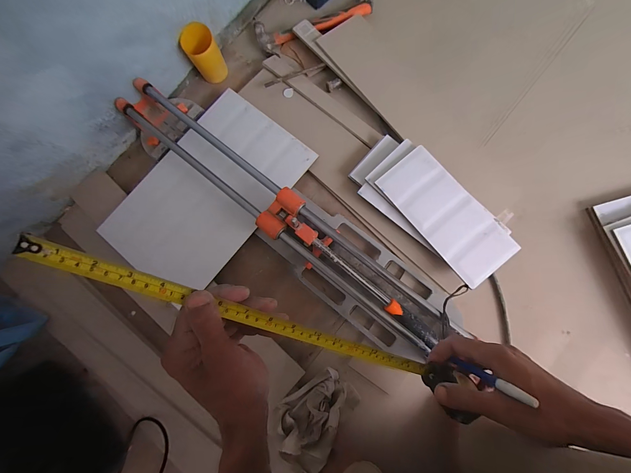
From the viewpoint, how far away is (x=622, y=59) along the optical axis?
0.562 m

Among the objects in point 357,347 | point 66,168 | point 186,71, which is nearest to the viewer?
point 357,347

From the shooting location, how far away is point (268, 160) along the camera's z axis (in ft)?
1.695

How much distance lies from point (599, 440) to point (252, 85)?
719mm

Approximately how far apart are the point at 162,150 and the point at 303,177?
29.8 cm

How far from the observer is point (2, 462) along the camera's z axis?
0.460 metres

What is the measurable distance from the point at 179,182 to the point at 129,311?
0.891ft

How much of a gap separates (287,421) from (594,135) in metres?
0.815

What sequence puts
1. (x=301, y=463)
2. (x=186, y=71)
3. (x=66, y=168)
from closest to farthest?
(x=301, y=463) < (x=66, y=168) < (x=186, y=71)

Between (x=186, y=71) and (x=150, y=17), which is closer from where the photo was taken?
(x=150, y=17)

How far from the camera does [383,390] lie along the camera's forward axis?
498 millimetres

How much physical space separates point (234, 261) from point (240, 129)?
0.856 ft

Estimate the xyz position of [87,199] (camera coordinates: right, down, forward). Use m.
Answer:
(-0.479, -0.077, 0.569)

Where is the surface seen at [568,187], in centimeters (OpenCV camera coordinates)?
(50.5, -9.8, 54.1)

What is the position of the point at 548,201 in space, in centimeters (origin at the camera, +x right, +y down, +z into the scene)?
(46.3, -7.0, 53.8)

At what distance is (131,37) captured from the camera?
0.486 metres

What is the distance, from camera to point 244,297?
9.92 inches

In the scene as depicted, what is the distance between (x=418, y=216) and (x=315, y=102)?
31.9 cm

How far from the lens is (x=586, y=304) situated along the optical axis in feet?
1.605

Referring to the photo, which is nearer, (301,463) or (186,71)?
(301,463)

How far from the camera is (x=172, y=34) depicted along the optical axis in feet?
1.744

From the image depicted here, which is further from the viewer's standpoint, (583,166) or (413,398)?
(583,166)

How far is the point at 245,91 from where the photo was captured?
1.881 feet
